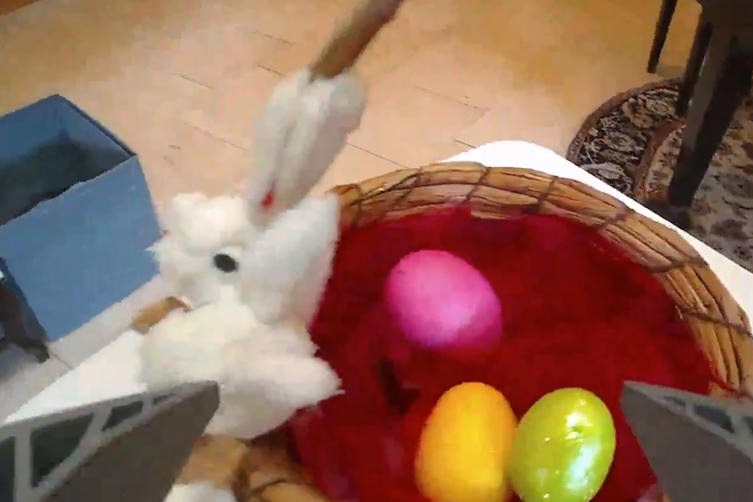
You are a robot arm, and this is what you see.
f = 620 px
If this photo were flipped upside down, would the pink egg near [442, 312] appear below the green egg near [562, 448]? yes
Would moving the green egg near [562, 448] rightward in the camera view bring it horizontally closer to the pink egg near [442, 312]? no
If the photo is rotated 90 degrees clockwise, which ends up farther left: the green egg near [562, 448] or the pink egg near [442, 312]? the green egg
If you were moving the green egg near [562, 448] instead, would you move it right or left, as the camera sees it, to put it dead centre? left
